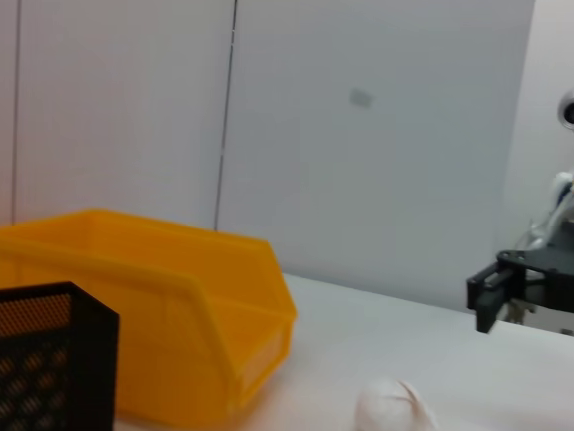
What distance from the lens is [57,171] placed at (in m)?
0.580

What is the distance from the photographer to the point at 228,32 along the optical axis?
34.21 inches

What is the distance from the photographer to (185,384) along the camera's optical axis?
0.428 meters

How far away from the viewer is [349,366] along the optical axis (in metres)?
0.591

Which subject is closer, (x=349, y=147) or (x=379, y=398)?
(x=379, y=398)

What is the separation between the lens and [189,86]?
0.790m

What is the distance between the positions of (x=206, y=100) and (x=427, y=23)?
311 millimetres

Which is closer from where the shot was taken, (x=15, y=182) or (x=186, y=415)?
(x=186, y=415)

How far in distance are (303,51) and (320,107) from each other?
81mm

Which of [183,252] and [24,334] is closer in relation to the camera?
[24,334]

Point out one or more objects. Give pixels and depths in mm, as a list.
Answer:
- trash can [161,321]: 425 mm
- paper ball [386,410]: 515 mm
- pen holder [39,369]: 329 mm

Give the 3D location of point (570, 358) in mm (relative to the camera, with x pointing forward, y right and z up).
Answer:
(675, 312, -158)

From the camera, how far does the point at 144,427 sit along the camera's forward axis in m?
0.442

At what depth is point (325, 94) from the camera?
2.784ft

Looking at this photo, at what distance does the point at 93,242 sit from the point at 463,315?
1.530 feet

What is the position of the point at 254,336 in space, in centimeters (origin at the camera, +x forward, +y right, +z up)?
(52.9, -2.8, -10.5)

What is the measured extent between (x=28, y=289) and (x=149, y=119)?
1.188 feet

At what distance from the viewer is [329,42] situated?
0.838 metres
